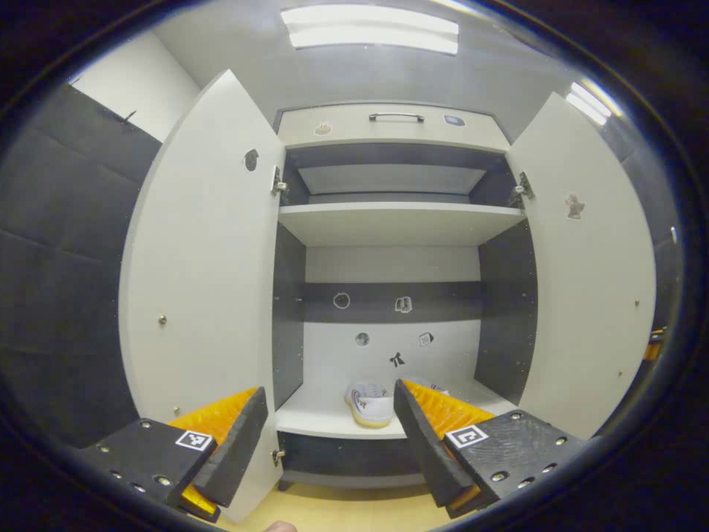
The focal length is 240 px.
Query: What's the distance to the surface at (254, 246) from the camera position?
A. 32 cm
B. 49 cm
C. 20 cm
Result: A.
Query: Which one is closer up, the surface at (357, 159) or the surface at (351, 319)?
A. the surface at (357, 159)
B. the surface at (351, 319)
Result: A.
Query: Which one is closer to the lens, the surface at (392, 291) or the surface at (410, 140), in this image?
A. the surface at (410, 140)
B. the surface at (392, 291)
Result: A.
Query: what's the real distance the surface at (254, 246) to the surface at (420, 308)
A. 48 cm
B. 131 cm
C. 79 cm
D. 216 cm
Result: A.
